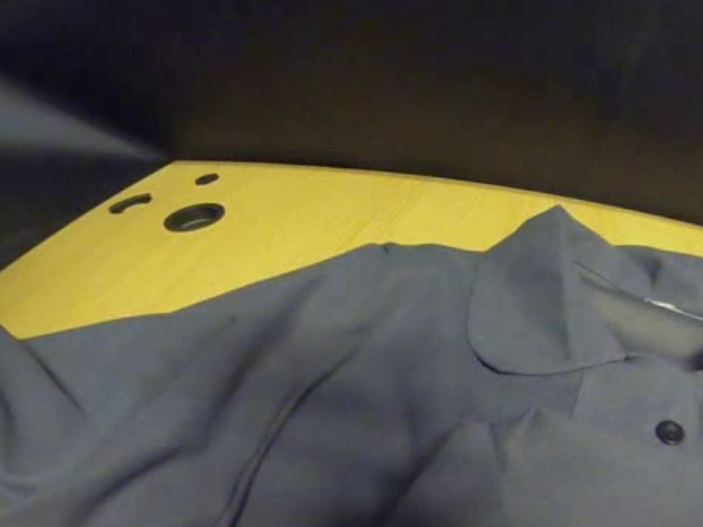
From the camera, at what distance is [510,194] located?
43.0cm

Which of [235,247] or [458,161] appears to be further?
[458,161]

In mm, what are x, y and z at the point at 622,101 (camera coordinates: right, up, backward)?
(198, 148, -327)

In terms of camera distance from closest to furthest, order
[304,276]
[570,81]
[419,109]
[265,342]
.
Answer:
[265,342] < [304,276] < [570,81] < [419,109]

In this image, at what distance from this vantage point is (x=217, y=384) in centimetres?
21.9

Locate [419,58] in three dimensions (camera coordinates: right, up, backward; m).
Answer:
(0.050, 0.184, -0.365)

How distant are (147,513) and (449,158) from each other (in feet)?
1.279

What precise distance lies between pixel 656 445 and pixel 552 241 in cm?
17.5

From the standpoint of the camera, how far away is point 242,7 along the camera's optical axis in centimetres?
36.4

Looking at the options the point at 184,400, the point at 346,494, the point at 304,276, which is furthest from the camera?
the point at 304,276

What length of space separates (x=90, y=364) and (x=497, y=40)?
359 millimetres

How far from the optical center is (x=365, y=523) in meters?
0.167

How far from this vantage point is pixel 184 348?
9.75 inches

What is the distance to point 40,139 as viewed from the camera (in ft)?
1.620

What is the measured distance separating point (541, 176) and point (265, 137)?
266mm

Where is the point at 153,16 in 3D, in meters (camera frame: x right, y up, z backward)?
(-0.179, 0.265, -0.388)

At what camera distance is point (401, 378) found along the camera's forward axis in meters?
0.239

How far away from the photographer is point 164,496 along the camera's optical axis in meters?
0.168

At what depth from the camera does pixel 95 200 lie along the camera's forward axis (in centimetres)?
55.5

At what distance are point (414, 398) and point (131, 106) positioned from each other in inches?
18.48

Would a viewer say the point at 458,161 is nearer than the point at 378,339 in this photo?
No

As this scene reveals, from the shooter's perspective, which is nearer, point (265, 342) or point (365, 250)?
point (265, 342)

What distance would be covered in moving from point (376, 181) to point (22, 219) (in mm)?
424
